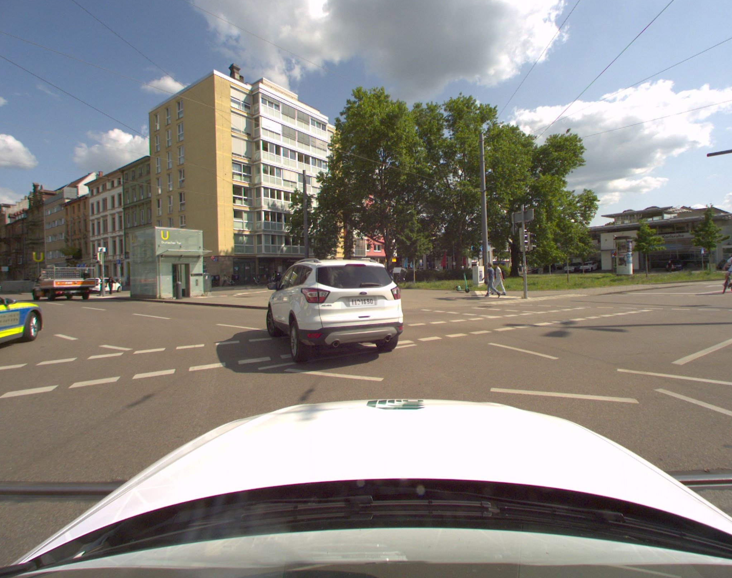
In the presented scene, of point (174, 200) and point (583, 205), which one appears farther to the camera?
point (174, 200)

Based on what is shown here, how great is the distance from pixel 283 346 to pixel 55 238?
8817 centimetres

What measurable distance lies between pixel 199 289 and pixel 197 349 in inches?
705

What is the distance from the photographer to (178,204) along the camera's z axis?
42.7 meters

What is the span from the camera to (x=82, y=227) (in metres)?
62.6

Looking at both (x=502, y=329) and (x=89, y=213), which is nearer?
(x=502, y=329)

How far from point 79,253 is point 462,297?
7212cm

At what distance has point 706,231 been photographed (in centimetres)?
3149

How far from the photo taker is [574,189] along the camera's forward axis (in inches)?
1485

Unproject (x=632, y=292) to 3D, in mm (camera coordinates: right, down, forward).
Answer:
(13783, 178, 17001)

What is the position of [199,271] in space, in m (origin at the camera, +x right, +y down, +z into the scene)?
(-10.64, -1.17, 23.23)

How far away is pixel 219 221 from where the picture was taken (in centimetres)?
3778

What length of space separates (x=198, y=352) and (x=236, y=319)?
457 centimetres

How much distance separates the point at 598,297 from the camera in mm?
15584

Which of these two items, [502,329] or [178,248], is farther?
[178,248]

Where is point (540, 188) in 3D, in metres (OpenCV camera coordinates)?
(18.52, -10.46, 34.82)

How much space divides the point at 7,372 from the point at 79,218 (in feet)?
242

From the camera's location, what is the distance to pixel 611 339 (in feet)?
20.8

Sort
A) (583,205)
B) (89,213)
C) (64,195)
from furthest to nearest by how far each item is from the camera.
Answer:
(64,195) > (89,213) > (583,205)

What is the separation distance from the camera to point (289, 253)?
1714 inches

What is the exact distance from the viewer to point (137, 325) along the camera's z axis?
1108cm

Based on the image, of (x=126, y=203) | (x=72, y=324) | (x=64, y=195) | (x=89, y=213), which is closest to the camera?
(x=72, y=324)

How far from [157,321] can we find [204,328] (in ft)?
10.4
